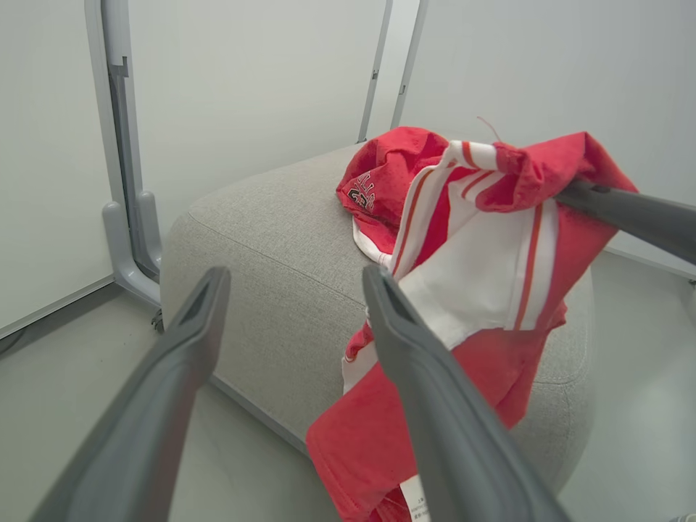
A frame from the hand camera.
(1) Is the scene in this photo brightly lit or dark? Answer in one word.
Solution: Bright
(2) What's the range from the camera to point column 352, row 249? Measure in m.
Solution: 0.420 m
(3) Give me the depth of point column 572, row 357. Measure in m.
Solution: 0.357 m
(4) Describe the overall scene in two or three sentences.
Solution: A red and white piece of clothing is draped over a light grey upholstered seat, with part of it lifted by a dark grey bar coming in from the right. Two grey gripper fingers reach in from the bottom of the view. Pale panels with grey frames stand on a smooth grey floor behind the seat.
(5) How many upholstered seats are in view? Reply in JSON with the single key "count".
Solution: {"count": 1}
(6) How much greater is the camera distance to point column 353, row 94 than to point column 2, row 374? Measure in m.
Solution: 0.770 m
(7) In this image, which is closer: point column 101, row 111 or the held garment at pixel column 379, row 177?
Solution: the held garment at pixel column 379, row 177
